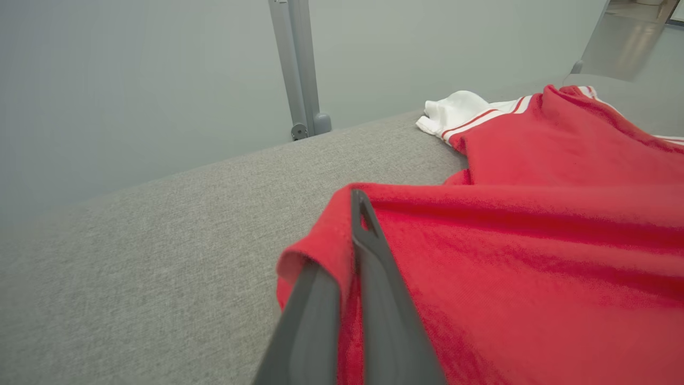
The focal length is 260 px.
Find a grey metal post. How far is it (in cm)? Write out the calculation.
Pixel: (300, 69)
Edge pixels: (281, 70), (314, 64)
Size in pixels = √((314 − 281)² + (70 − 64)²) = 34 px
Physical size ≈ 7.0 cm
Distance from the camera = focal length × physical size ÷ size in pixels = 260 × 7.0 ÷ 34 = 53.5 cm
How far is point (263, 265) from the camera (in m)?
0.15
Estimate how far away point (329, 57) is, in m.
0.54
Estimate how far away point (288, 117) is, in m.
0.56
